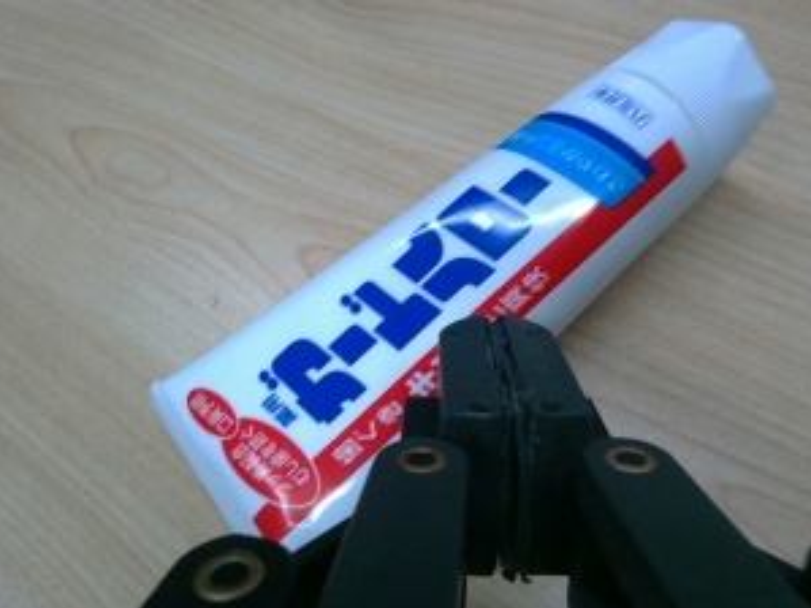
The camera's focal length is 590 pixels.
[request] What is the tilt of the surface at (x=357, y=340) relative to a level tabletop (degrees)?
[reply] 1
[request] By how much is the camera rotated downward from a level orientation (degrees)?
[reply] 59
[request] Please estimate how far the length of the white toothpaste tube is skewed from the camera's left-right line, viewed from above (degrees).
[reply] 37
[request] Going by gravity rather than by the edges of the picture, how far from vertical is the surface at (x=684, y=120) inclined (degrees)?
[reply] 61
